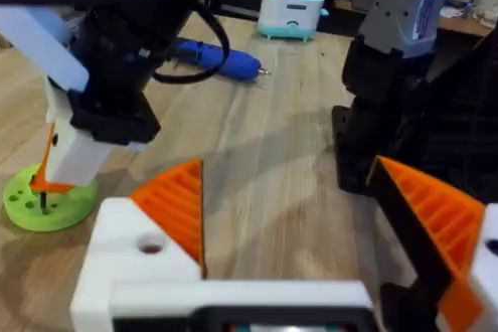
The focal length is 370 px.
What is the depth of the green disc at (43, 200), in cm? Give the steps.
True span ≈ 8.4 cm
Endpoints: (5, 189), (89, 214)
Span in pixels = √((89 − 5)² + (214 − 189)²) = 88 px
Distance = focal length × true span ÷ span in pixels = 370 × 8.4 ÷ 88 = 35.3 cm
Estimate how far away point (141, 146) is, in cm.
26.6
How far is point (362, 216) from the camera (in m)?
0.401
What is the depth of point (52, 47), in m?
0.205
